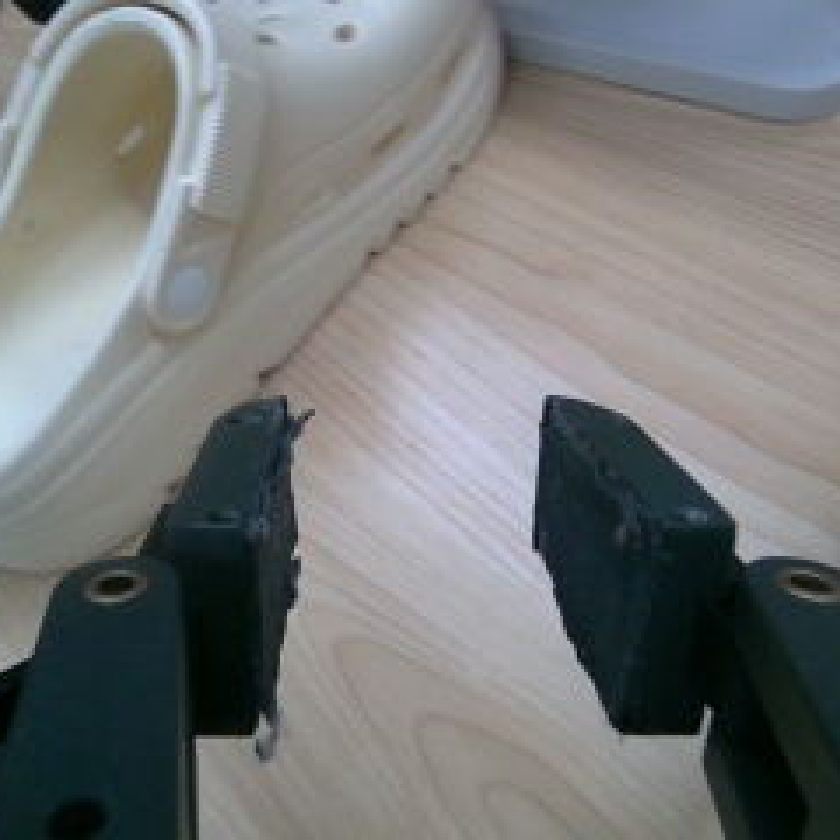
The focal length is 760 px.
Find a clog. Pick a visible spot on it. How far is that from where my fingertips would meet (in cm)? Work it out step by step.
Where the fingertips would meet: pixel (415, 463), depth ≈ 11.2 cm
Clog: pixel (229, 131), depth ≈ 19.3 cm
Ahead = object depth - fingertip depth = 19.3 - 11.2 = 8.1 cm
Right of the fingertips ≈ -4.1 cm
Down from the fingertips ≈ -8.0 cm
Total distance = √(ahead² + right² + down²) = √(8.1² + (-4.1)² + (-8.0)²) = 12.1 cm
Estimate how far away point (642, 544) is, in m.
0.073
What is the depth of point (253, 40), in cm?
20.4
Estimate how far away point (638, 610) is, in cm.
7.4
